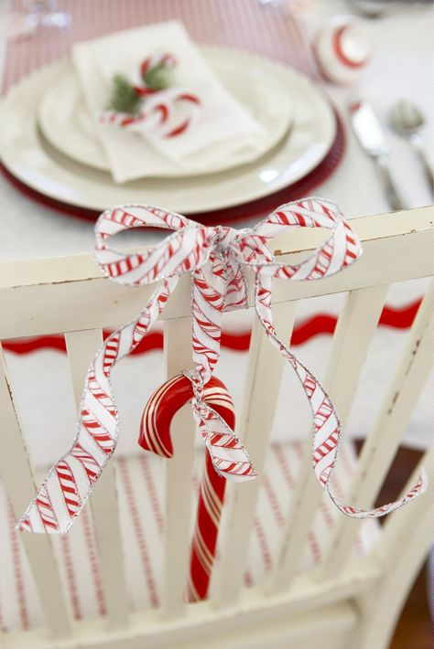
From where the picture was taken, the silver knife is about 94.5 cm away.
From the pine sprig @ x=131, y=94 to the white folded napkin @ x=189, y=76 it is 7.3 cm.
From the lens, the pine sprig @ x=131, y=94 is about 94.6 cm away.
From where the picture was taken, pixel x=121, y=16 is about 115.9 cm away.
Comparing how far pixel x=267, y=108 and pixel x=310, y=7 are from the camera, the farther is pixel x=310, y=7.
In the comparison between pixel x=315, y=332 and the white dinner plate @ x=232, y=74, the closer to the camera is pixel x=315, y=332.
